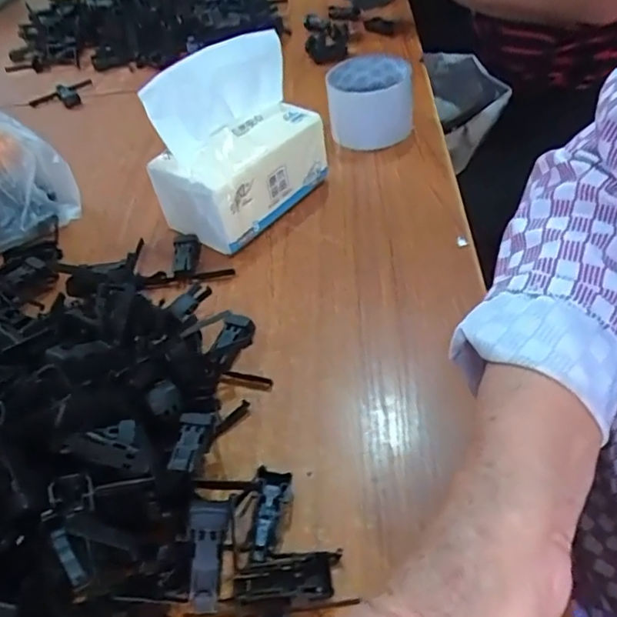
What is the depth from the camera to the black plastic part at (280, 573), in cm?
28.8
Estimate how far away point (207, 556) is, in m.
0.273
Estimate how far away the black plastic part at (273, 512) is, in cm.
31.3
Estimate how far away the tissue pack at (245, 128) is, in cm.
49.6
